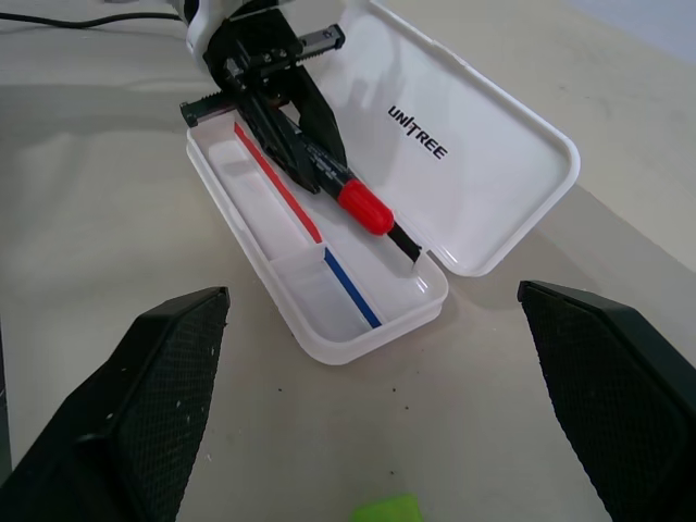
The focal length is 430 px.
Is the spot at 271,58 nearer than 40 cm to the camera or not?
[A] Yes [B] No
A
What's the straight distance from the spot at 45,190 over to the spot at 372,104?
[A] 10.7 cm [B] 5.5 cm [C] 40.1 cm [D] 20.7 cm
D
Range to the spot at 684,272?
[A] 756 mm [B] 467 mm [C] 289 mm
C
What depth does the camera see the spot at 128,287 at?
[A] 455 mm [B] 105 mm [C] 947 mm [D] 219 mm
D
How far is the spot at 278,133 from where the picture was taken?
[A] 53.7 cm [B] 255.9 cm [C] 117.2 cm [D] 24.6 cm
D
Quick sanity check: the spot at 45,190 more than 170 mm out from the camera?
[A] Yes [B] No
A
